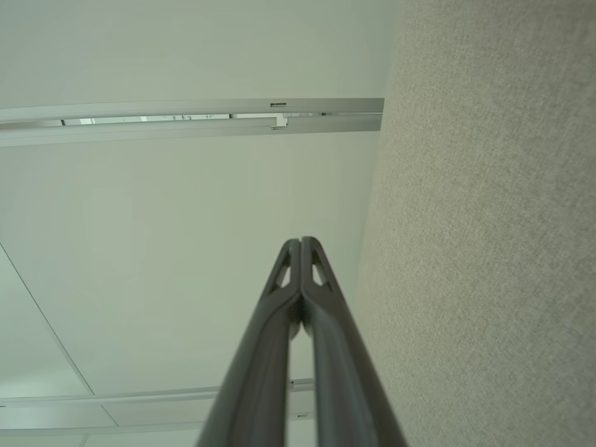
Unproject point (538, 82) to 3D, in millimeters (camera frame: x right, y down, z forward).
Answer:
(121, -71, 152)

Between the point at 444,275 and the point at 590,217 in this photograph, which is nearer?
the point at 590,217

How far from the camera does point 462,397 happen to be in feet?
0.73

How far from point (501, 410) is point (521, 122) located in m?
0.17

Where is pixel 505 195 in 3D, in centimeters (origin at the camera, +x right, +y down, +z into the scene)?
(12.0, -1.6, 17.7)

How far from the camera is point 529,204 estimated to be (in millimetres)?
162

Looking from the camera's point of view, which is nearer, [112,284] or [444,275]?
[444,275]

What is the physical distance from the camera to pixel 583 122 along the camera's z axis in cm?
13.1

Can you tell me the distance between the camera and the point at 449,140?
0.766ft

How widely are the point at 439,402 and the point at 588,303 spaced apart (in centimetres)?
17.2

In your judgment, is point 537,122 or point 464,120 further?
point 464,120

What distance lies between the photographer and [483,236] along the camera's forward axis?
196 mm

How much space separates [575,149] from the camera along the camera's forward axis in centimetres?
13.5

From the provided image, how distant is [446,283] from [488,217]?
7.2cm

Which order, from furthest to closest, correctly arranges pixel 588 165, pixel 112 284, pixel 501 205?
pixel 112 284, pixel 501 205, pixel 588 165

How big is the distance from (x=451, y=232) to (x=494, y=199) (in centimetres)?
5.2

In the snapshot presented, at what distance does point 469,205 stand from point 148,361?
1014mm

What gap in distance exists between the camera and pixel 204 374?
3.137 feet

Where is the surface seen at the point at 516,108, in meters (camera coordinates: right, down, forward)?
(0.120, -0.064, 0.168)

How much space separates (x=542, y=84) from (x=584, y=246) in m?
0.08

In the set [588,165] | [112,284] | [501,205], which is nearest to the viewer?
[588,165]

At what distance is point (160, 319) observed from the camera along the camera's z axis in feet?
2.82

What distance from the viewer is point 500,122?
18.0 centimetres
